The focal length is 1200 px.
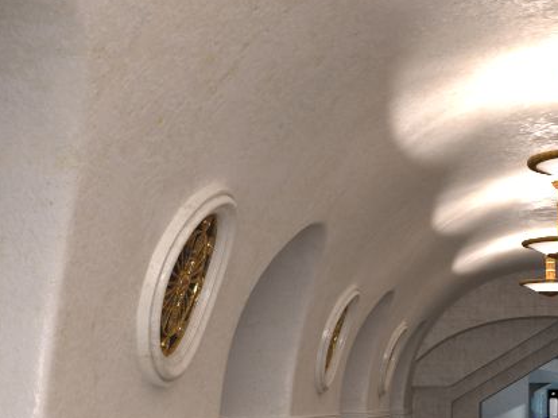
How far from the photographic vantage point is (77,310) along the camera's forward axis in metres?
5.71

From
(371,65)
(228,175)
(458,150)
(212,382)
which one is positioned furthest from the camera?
(458,150)

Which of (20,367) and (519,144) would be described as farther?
(519,144)

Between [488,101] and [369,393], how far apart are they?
8284 mm

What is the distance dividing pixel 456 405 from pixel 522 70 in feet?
56.8

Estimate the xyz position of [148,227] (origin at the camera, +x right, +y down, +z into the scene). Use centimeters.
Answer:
(-67, 10, 633)

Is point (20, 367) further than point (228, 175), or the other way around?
point (228, 175)

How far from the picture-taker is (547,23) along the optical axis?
818 cm

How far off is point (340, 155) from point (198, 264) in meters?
1.79

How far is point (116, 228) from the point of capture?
592 cm

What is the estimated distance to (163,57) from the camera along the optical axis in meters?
5.44

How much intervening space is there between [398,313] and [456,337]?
23.1 feet

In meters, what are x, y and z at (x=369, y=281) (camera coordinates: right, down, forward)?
(1.04, 0.83, 13.72)

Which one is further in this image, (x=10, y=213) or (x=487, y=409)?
(x=487, y=409)

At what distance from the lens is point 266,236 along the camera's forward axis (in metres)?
8.61

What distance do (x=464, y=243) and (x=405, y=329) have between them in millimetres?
2418

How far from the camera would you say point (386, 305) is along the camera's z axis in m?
16.5

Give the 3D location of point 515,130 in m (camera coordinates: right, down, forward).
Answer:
(2.22, -0.75, 11.16)

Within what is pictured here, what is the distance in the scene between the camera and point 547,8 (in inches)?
310

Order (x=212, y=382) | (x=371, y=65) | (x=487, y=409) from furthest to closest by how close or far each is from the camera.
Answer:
(x=487, y=409)
(x=212, y=382)
(x=371, y=65)

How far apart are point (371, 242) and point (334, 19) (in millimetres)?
5829

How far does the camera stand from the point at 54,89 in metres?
4.99

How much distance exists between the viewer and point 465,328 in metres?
23.4
